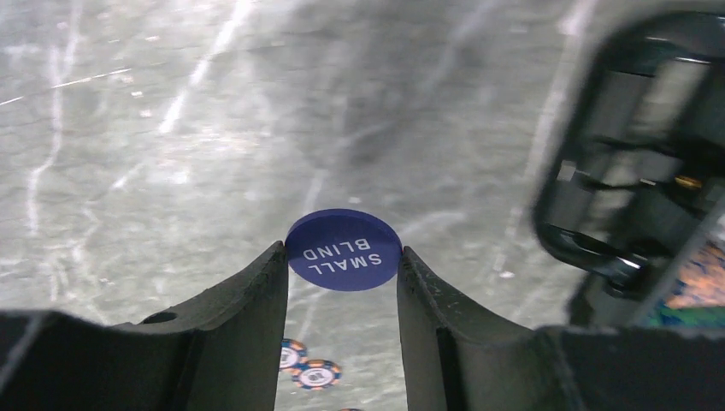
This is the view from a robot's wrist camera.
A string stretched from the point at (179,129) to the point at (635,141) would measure 22.4 centimetres.
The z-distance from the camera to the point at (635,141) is 18.2 centimetres.
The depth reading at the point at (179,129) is 17.6 centimetres.
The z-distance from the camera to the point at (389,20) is 15.7 centimetres.
